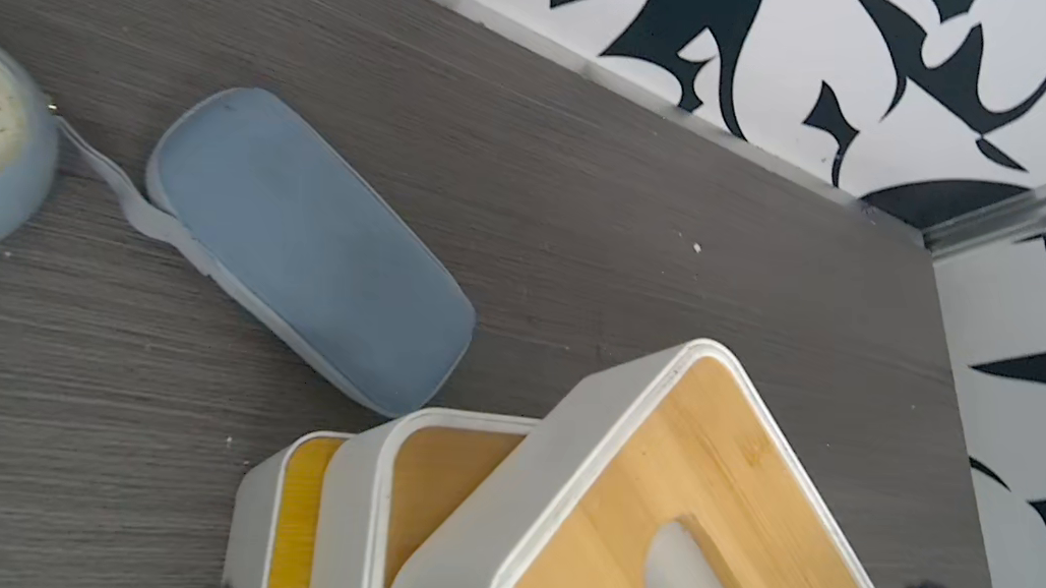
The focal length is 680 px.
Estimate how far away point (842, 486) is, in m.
0.589
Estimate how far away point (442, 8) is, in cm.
48.3
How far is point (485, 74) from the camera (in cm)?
48.9
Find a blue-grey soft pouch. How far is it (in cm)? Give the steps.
Location: (260, 200)
Edge pixels: (166, 131), (457, 360)
Size in pixels = √((457 - 166)² + (360 - 131)²) = 370 px
Actual size ≈ 17.4 cm
Depth = focal length · actual size / size in pixels = 680 · 17.4 / 370 = 32.0 cm
